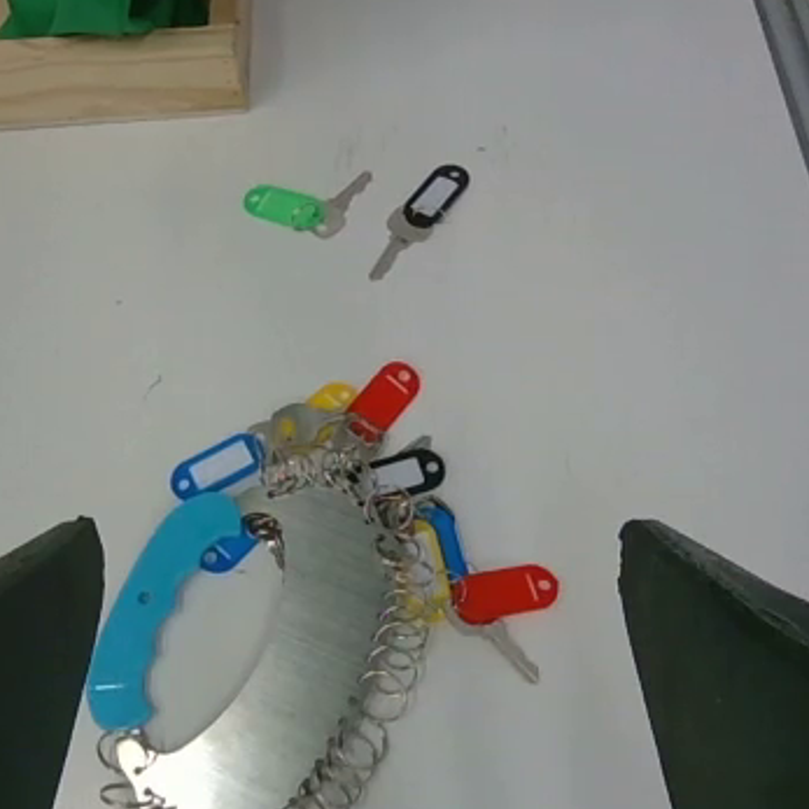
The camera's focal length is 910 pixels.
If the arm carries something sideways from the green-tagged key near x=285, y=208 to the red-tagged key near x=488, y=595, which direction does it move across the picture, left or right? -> right
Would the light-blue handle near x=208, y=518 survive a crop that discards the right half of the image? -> yes
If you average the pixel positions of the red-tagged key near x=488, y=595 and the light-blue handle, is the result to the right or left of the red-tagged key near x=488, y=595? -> left
